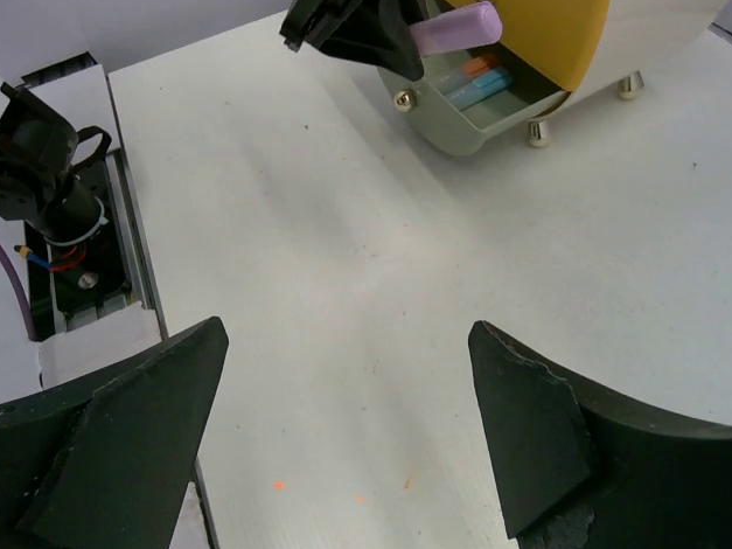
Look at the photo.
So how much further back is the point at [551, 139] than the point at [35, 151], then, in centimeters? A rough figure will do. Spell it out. eleven centimetres
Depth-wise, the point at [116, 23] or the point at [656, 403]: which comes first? the point at [656, 403]
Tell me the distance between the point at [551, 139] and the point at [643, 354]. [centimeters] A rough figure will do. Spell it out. twenty-four centimetres
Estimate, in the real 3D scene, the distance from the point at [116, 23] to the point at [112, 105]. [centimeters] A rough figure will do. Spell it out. thirteen centimetres
